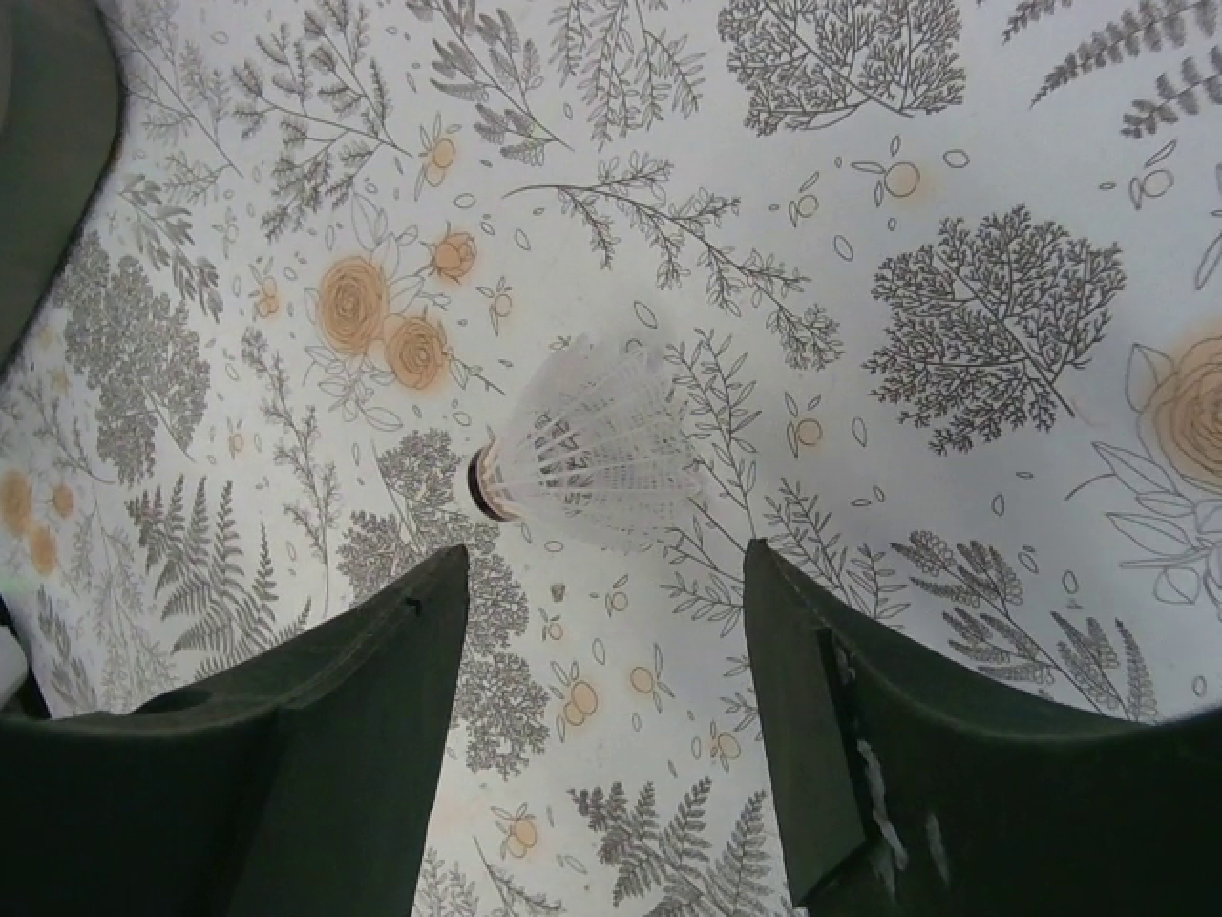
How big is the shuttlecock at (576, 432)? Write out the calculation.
True span ≈ 6.8 cm
Edges: (558, 351), (602, 547)
Apparent span = √((602 - 558)² + (547 - 351)²) = 201 px
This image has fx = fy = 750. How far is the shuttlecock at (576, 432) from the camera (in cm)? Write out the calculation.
Distance from the camera = focal length × true span / apparent span = 750 × 6.8 / 201 = 25.4 cm
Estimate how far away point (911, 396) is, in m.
0.202
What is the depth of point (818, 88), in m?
0.211
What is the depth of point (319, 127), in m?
0.307
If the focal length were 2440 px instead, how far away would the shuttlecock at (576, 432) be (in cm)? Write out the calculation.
Distance from the camera = focal length × true span / apparent span = 2440 × 6.8 / 201 = 82.5 cm
